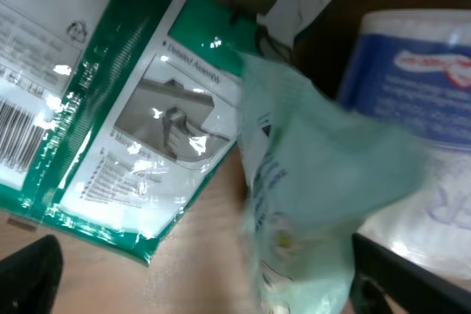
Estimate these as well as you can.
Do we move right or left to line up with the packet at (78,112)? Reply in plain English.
To grasp the packet at (78,112), the jaws have to slide left.
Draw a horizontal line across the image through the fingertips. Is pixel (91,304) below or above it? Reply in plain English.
Pixel (91,304) appears below the fingertips in the image.
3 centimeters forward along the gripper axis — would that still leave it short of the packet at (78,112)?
Yes
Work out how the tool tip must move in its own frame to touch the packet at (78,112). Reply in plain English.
The hand-frame displacement from the fingertips to the packet at (78,112) is 5.2 centimeters left, 3.7 centimeters up and 4.9 centimeters forward.
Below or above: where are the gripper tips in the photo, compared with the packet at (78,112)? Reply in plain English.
In the photo, the gripper tips are below the packet at (78,112).
